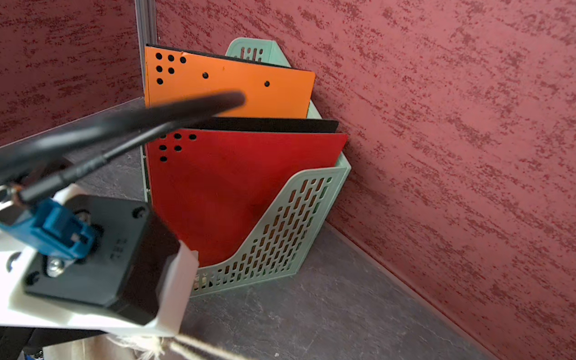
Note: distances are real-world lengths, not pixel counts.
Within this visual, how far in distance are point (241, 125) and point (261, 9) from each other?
1.102 ft

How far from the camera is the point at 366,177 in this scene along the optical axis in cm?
61.4

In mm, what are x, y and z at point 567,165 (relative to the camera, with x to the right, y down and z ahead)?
(374, -16, 416)

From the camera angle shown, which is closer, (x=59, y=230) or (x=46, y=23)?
(x=59, y=230)

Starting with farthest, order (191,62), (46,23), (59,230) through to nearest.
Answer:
(46,23), (191,62), (59,230)

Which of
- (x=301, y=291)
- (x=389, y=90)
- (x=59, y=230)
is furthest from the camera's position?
(x=301, y=291)

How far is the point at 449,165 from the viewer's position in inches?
20.03

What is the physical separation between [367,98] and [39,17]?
643 millimetres

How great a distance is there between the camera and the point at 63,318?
9.4cm

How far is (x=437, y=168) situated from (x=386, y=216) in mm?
145

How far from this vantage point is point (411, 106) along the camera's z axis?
1.660ft

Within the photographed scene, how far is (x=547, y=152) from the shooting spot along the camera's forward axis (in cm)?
42.3

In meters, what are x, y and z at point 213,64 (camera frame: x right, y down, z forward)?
(-0.101, -0.143, 0.430)

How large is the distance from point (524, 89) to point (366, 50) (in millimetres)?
223

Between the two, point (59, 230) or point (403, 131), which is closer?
point (59, 230)

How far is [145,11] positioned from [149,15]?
12mm

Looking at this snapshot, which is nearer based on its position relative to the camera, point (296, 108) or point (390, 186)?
point (296, 108)

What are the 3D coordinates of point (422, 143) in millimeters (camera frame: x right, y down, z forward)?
(225, -55, 519)

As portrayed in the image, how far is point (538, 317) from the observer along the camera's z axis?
0.52 m

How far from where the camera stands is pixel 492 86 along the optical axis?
0.43m

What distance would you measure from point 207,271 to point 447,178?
0.42 m

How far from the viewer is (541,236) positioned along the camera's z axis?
0.47 metres

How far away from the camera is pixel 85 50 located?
0.72m
